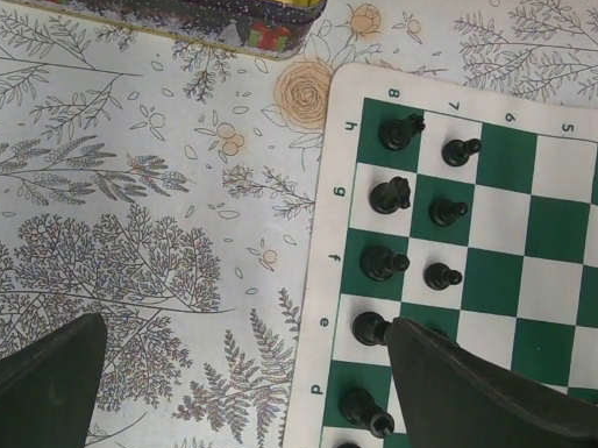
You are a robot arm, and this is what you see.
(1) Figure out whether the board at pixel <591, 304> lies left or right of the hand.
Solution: right
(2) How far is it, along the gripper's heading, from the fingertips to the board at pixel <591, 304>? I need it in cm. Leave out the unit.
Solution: 9.4
